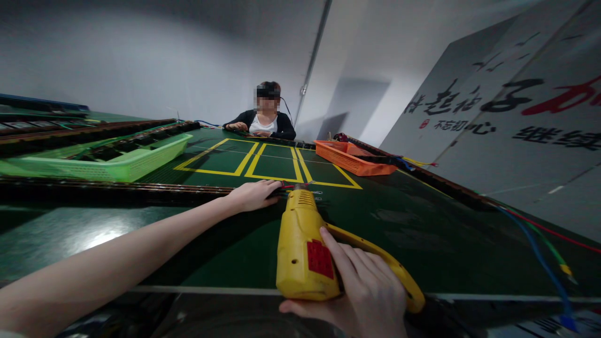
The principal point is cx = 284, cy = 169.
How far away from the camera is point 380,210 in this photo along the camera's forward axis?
0.405m

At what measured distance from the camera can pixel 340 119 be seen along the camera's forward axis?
108.79 inches

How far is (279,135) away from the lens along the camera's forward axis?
1.161 metres

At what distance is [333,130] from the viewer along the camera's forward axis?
2832 millimetres

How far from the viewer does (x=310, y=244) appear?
0.181m

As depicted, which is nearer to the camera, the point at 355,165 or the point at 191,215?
the point at 191,215

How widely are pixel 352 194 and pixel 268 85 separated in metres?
1.234

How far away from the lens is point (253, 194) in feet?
0.957

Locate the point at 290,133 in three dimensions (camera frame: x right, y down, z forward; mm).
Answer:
(51, -388, 1222)

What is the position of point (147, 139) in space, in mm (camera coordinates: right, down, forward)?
(-431, -123, 474)

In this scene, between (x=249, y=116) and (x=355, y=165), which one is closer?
(x=355, y=165)

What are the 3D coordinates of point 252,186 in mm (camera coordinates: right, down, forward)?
(-65, 48, 311)

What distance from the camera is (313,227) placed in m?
0.213

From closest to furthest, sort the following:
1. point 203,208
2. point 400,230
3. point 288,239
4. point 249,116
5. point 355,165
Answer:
point 288,239
point 203,208
point 400,230
point 355,165
point 249,116

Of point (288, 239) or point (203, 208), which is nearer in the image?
point (288, 239)

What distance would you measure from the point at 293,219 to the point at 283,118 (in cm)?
124.2

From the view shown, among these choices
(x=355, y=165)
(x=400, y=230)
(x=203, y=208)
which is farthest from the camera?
(x=355, y=165)

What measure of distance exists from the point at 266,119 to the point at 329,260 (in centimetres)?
134.0

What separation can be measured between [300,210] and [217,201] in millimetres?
142

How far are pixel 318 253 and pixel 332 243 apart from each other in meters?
0.028

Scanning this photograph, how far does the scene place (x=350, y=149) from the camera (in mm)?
945

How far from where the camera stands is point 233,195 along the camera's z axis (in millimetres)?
283

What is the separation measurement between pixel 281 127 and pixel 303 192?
114.4cm
